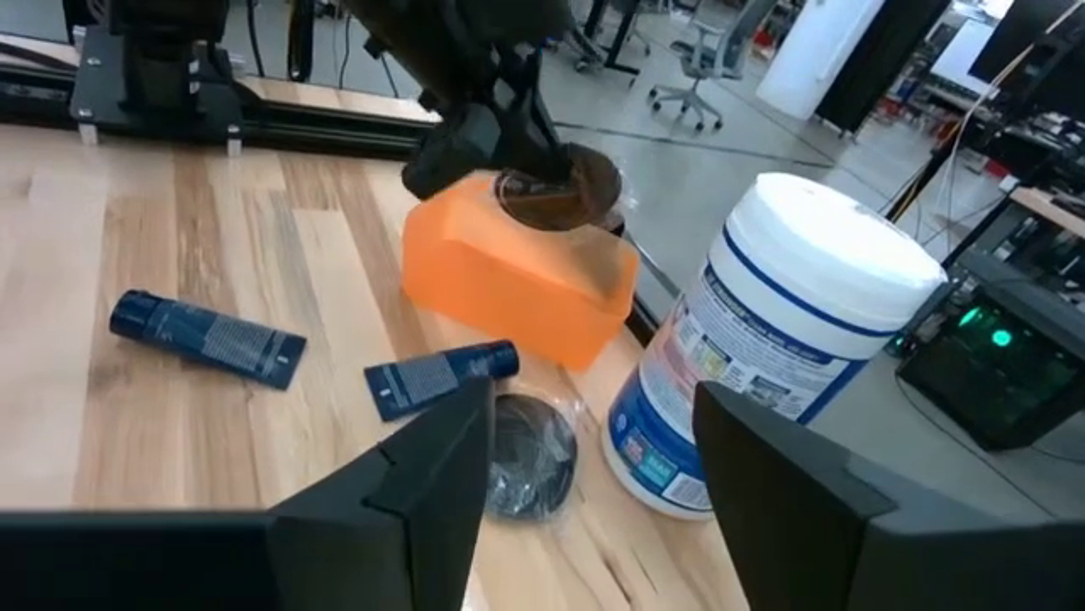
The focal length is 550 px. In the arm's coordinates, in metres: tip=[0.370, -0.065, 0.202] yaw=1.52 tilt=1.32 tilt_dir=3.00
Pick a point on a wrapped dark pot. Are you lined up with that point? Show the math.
Wrapped dark pot: pixel (529, 450)
Going straight down, the gripper lands: below the image
Offset right in the image ≈ 0.048 m
Offset up in the image ≈ 0.165 m
Image right, in the arm's axes = (cos(yaw), sin(yaw)) = (cos(1.52), sin(1.52)) = (0.051, 0.999)
Image up, in the arm's axes = (-sin(yaw), cos(yaw)) = (-0.999, 0.051)
Move = offset right × image right + offset up × image up = 0.048 × (0.051, 0.999) + 0.165 × (-0.999, 0.051) = (-0.162, 0.056) m
Target = tip + move = (0.370, -0.065) + (-0.162, 0.056) = (0.208, -0.009) m
Length of the move = √((-0.162)² + 0.056²) = 0.171 m
Lined up (within 0.02 m)? 0.171 ≥ 0.02, so no
